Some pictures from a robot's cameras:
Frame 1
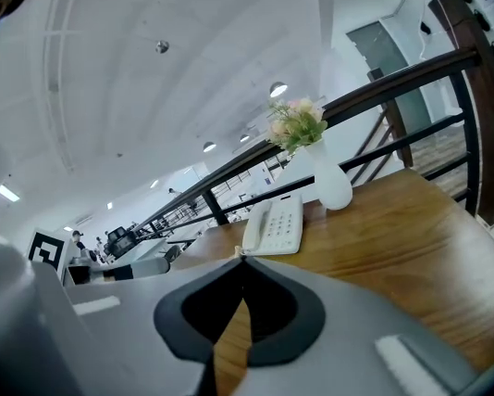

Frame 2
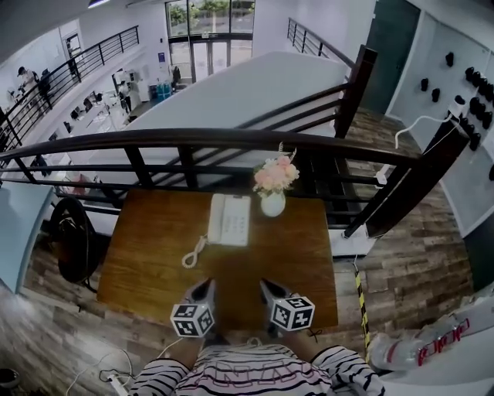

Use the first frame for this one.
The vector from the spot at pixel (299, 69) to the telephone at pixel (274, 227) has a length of 498.5 cm.
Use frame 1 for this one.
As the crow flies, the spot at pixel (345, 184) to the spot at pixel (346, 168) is 19.2 cm.
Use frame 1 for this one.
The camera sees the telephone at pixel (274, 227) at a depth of 40.1 cm.
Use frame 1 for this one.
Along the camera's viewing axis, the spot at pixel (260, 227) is 43.2 cm out.
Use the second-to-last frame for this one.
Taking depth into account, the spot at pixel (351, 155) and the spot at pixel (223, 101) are 415.3 cm apart.
